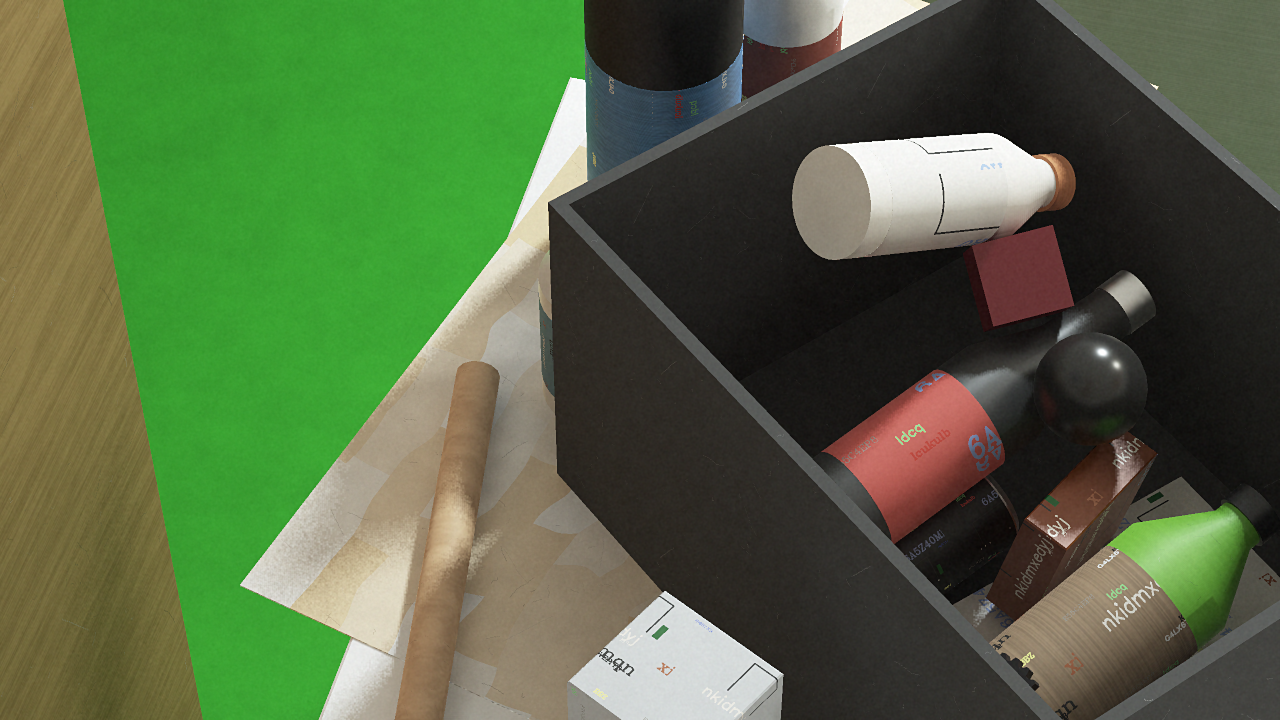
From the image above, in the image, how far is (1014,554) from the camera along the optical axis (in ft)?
5.194

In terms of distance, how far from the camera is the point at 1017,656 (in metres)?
1.520

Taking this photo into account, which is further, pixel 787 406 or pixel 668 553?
pixel 787 406

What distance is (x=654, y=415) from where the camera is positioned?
5.141ft

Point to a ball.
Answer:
(1090, 388)

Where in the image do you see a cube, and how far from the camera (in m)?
[1018,278], 1.589 m

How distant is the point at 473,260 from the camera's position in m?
3.002

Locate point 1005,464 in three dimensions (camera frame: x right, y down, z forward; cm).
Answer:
(20.2, 5.8, 172.4)

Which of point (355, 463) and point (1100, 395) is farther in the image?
point (355, 463)

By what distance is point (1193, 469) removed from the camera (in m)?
1.721

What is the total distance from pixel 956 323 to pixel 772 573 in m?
0.309

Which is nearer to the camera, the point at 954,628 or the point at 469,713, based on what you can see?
the point at 954,628

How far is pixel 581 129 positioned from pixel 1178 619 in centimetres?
54.8

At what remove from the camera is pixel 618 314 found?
154.6 centimetres

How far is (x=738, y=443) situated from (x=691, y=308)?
20.2 centimetres

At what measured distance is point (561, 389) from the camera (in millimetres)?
1659

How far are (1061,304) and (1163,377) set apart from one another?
0.152 metres

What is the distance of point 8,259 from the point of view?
2006mm

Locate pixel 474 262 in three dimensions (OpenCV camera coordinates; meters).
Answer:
(-0.159, -0.094, 3.001)
